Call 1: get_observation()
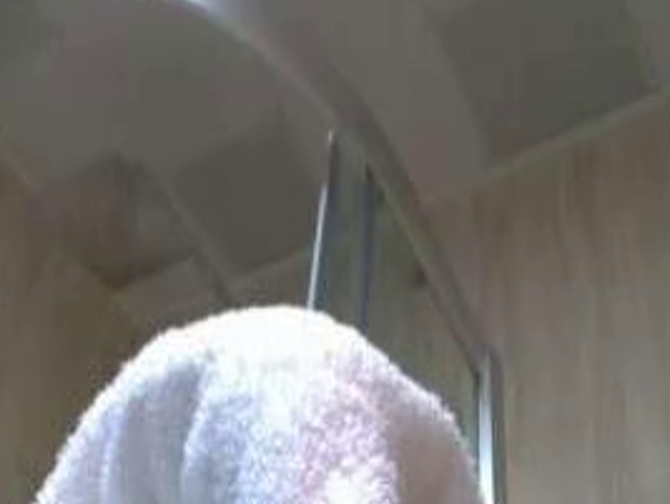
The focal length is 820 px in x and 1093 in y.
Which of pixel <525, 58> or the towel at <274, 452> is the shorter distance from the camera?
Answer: Between the towel at <274, 452> and pixel <525, 58>, the nearer to the camera turns out to be the towel at <274, 452>.
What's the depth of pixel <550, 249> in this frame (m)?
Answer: From where the picture was taken, pixel <550, 249> is about 1.44 meters away.
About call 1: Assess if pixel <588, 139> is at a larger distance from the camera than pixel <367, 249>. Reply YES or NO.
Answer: YES
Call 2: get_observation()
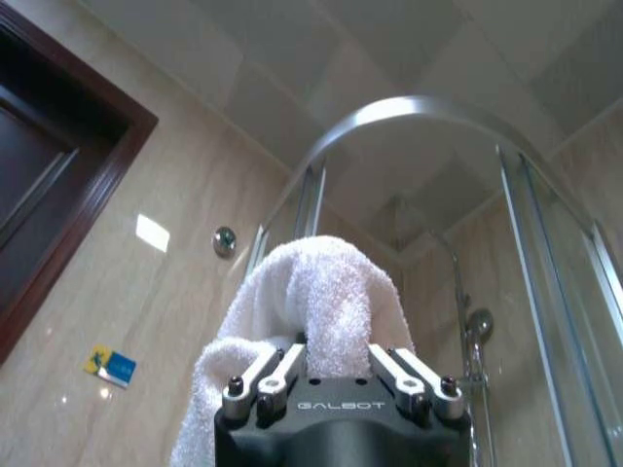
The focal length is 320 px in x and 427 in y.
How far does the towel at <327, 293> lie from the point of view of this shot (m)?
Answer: The towel at <327, 293> is at a depth of 0.20 meters.
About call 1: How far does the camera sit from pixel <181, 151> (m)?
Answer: Pixel <181, 151> sits 1.52 meters from the camera.
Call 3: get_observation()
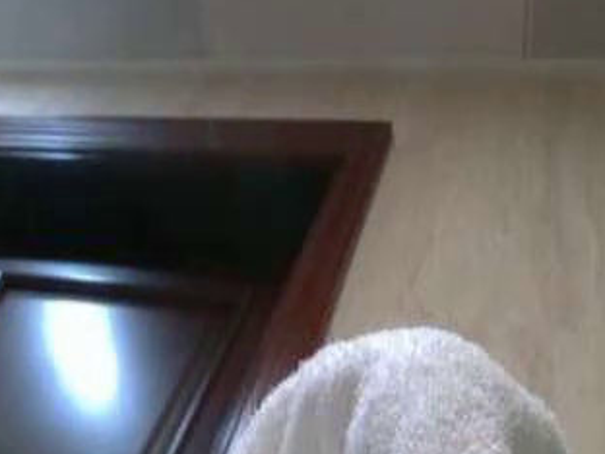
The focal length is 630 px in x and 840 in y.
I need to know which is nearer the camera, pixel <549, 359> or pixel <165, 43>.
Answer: Comparing pixel <549, 359> with pixel <165, 43>, the nearer to the camera is pixel <549, 359>.
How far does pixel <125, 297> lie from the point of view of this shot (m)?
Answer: The estimated depth of pixel <125, 297> from the camera is 1.01 meters.
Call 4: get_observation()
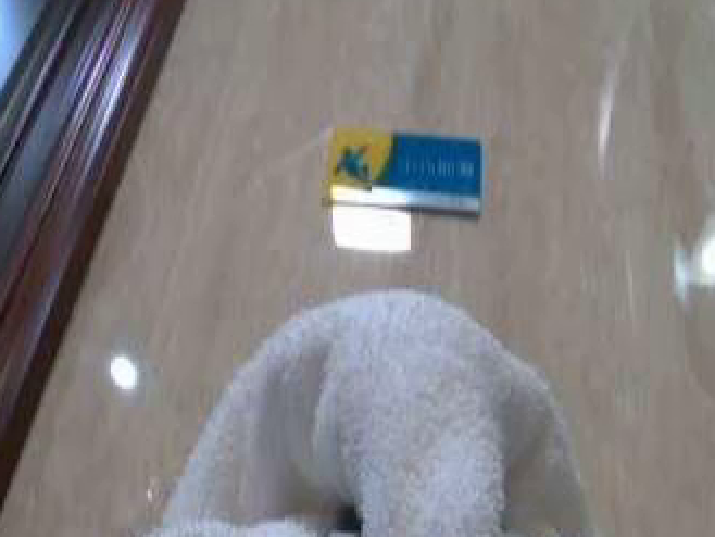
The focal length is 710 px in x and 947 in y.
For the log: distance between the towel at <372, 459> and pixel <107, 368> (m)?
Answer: The vector from the towel at <372, 459> to pixel <107, 368> has a length of 0.33 meters.
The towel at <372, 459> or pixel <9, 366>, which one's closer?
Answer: Looking at pixel <9, 366> and the towel at <372, 459>, the camera sits closer to the towel at <372, 459>.
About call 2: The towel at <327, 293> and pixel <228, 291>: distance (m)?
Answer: Straight-line distance, the towel at <327, 293> to pixel <228, 291>: 1.08 meters.
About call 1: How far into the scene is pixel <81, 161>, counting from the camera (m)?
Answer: From where the picture was taken, pixel <81, 161> is about 1.53 meters away.
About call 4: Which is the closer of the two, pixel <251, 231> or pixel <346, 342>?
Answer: Of pixel <251, 231> and pixel <346, 342>, the camera is closer to pixel <346, 342>.
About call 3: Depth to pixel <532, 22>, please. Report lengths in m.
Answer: Relative to the camera, pixel <532, 22> sits at a depth of 1.08 meters.
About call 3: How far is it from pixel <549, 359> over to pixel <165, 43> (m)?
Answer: The estimated distance from pixel <165, 43> to pixel <549, 359> is 0.95 meters.
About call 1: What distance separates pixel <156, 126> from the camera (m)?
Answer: Pixel <156, 126> has a depth from the camera of 1.49 meters.
